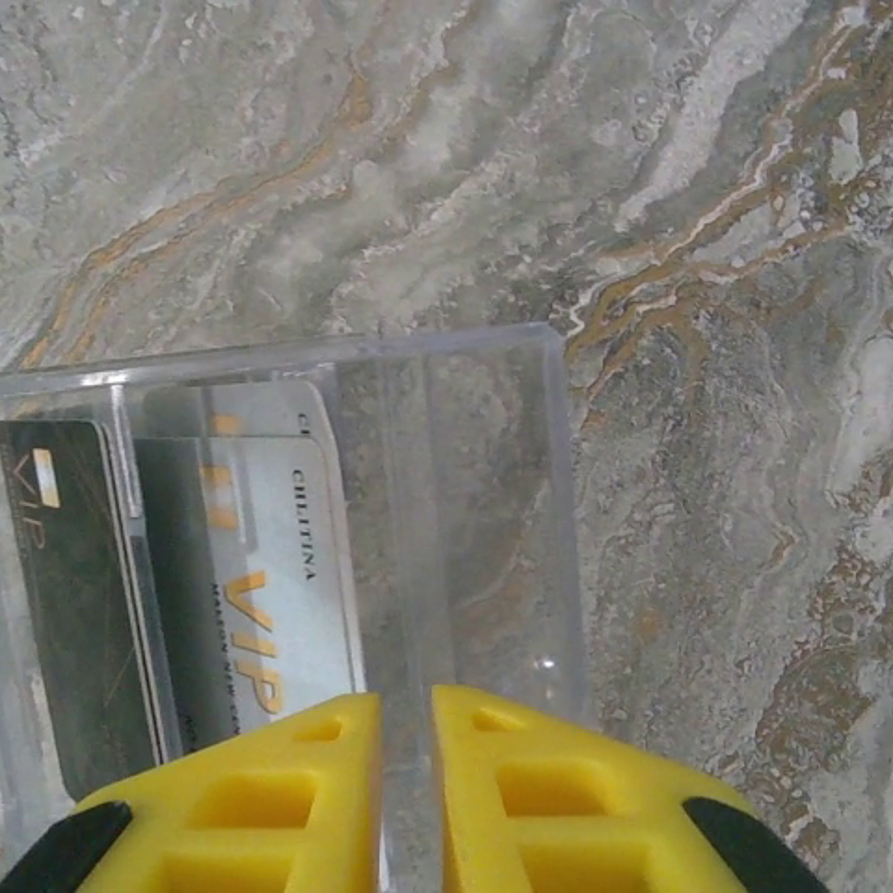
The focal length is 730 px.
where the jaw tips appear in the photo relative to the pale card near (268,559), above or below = below
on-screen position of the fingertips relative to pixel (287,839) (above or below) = above
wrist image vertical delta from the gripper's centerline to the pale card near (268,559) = 0.2 in up
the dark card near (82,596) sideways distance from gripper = 2.3 in left
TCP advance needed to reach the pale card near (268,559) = 1.2 in
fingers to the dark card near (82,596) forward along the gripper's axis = 1.5 in
